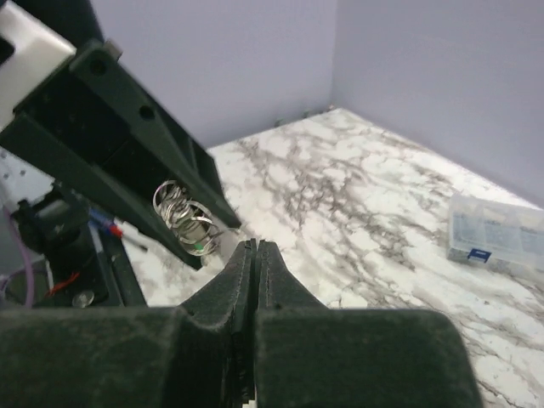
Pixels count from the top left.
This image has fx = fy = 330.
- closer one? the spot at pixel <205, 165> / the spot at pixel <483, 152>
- The spot at pixel <205, 165>
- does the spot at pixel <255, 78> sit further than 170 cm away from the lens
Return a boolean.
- False
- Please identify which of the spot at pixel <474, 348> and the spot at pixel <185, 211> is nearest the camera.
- The spot at pixel <185, 211>
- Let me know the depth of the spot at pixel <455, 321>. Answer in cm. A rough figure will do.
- About 46 cm
